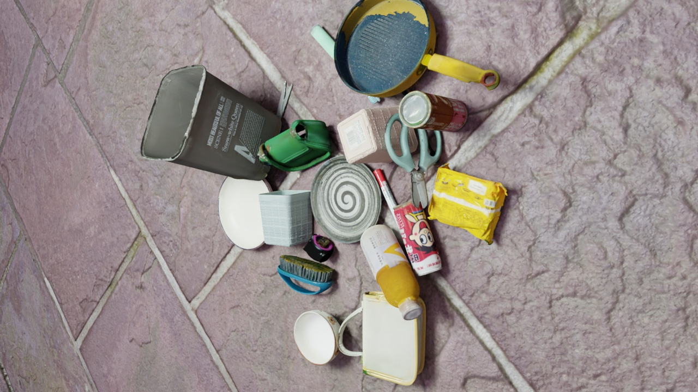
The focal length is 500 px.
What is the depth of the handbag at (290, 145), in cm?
102.7
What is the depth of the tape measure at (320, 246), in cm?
104.8
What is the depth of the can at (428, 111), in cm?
82.1
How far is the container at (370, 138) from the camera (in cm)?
90.6
